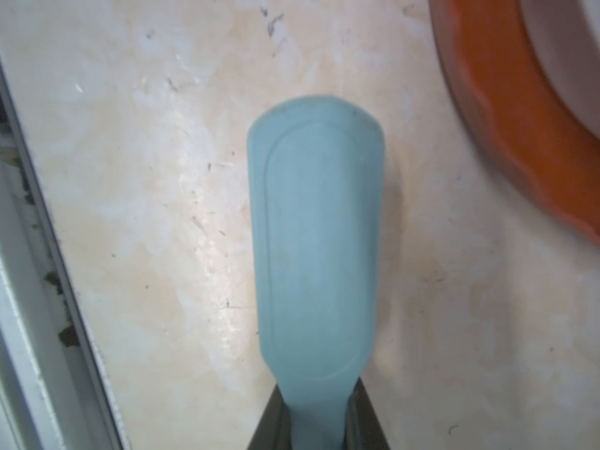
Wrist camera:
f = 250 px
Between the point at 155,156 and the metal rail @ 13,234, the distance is 6.7 centimeters.
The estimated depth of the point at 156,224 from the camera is 10.2 centimeters.
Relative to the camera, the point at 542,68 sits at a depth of 8.3 centimeters.
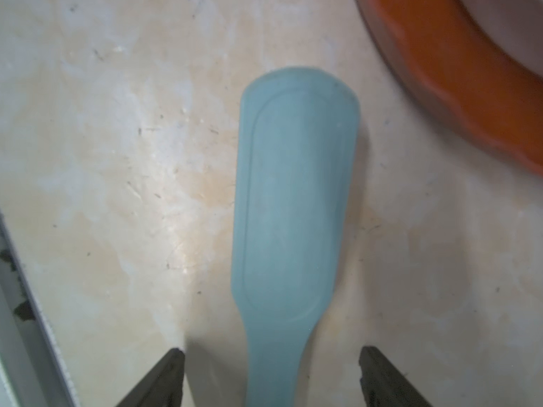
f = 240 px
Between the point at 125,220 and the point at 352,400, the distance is 11.7 centimeters.
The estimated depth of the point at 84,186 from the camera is 9.3 centimeters.
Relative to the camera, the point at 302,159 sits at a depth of 7.3 centimeters.
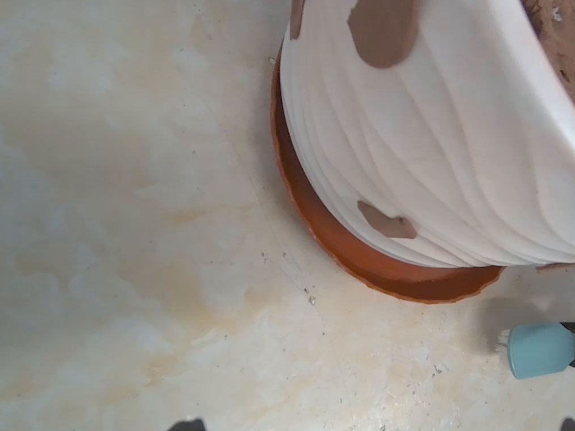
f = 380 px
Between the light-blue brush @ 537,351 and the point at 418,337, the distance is 9.5 centimeters.
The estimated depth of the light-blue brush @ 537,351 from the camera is 25.4 centimeters.
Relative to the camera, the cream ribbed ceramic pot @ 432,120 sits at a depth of 10.9 centimeters.
